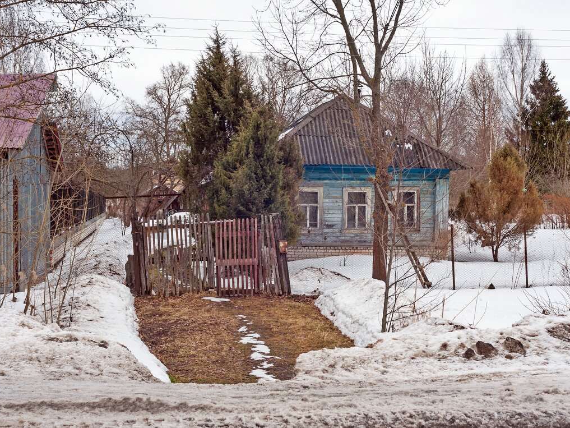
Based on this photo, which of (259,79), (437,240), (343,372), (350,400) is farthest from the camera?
(259,79)

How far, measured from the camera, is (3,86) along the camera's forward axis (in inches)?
343

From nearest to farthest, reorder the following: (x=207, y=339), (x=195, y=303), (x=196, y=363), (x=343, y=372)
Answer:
(x=343, y=372)
(x=196, y=363)
(x=207, y=339)
(x=195, y=303)

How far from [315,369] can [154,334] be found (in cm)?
361

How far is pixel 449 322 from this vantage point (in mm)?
6473

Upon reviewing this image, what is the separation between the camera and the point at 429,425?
11.0 feet

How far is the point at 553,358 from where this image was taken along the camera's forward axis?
529cm

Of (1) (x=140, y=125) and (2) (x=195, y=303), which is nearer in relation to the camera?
(2) (x=195, y=303)

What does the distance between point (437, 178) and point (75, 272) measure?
15.0m

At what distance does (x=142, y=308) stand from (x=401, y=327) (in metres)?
5.31

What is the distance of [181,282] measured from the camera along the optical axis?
37.4 ft

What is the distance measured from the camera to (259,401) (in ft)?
12.9

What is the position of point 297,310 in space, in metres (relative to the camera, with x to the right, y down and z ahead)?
(0.26, 1.93, 10.20)

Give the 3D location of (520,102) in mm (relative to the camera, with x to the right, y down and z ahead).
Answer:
(15775, -7477, 34187)

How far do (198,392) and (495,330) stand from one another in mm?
3651

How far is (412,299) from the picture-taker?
358 inches

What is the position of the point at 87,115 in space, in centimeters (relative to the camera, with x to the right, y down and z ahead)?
(-572, -286, 1473)

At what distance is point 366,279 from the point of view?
10374mm

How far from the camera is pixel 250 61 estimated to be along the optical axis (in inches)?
1517

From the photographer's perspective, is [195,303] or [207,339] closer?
[207,339]

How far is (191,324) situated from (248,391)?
179 inches

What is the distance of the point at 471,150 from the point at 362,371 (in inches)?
1359

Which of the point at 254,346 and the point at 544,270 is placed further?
the point at 544,270
